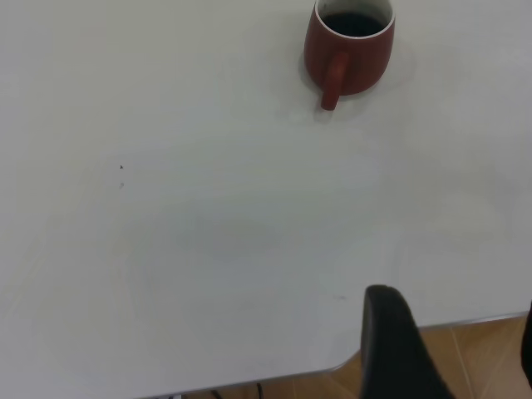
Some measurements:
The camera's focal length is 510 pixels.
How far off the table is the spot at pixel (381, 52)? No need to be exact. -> The spot at pixel (381, 52) is 2 in above the table.
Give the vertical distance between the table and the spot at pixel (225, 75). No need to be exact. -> Measured up from the table, the spot at pixel (225, 75) is at 0 in.
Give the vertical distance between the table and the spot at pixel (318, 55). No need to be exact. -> The spot at pixel (318, 55) is 2 in above the table.
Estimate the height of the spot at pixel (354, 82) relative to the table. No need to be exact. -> The spot at pixel (354, 82) is 1 in above the table.
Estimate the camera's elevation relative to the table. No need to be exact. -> The lens's height over the table is 18 in.
